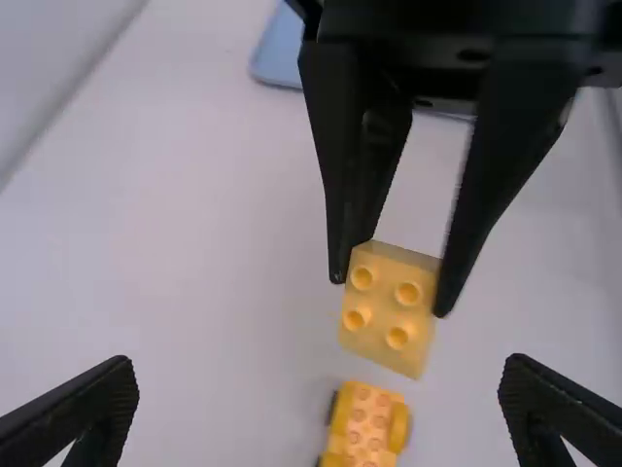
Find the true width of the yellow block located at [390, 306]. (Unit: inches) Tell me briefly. The yellow block located at [390, 306] is approximately 1.2in in width.
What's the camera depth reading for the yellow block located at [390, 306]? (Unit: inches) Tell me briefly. Measured from the camera, the yellow block located at [390, 306] is 4.9in away.
